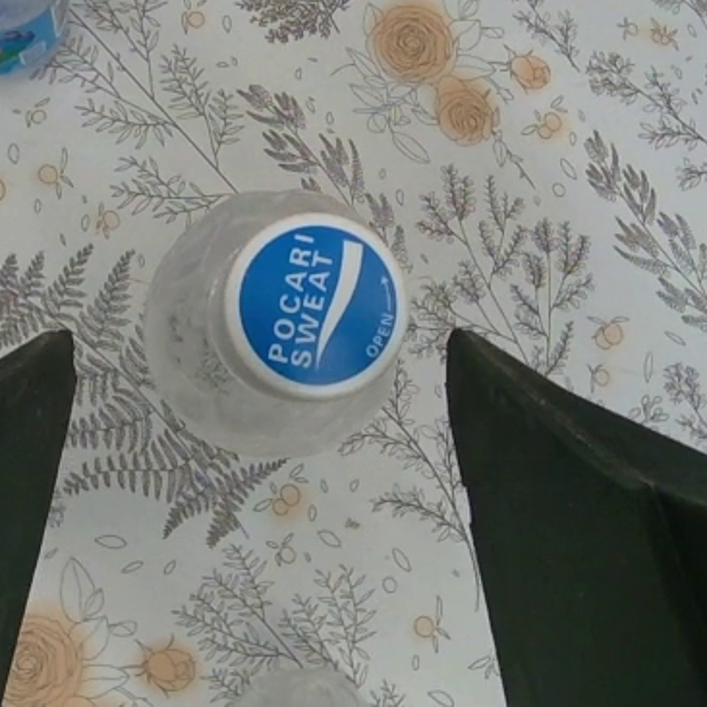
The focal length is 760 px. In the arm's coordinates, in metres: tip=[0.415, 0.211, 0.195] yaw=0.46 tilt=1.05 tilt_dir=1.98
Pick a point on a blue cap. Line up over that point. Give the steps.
Blue cap: pixel (313, 304)
Where the gripper would land: (258, 349)
Offset right in the image ≈ 0.006 m
Offset up in the image ≈ 0.005 m
Image right, in the arm's axes = (cos(yaw), sin(yaw)) = (cos(0.46), sin(0.46)) = (0.896, 0.444)
Image up, in the arm's axes = (-sin(yaw), cos(yaw)) = (-0.444, 0.896)
Move = offset right × image right + offset up × image up = 0.006 × (0.896, 0.444) + 0.005 × (-0.444, 0.896) = (0.003, 0.007) m
Target = tip + move = (0.415, 0.211) + (0.003, 0.007) = (0.418, 0.218) m
Distance to move = √(0.003² + 0.007²) = 0.008 m
Lined up already (within 0.02 m)? 0.008 < 0.02, so yes
